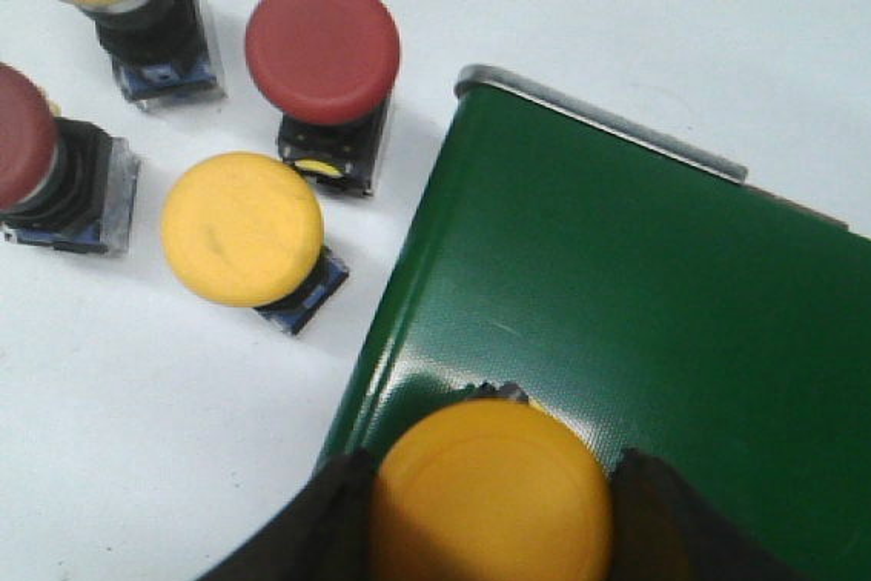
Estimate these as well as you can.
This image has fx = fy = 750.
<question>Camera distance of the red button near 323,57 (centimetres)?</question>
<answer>18.8 centimetres</answer>
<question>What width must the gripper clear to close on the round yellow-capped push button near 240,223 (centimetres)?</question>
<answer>3.7 centimetres</answer>
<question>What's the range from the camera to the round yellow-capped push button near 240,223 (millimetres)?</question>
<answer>183 millimetres</answer>
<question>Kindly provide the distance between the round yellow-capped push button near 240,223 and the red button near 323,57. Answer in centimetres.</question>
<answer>4.6 centimetres</answer>
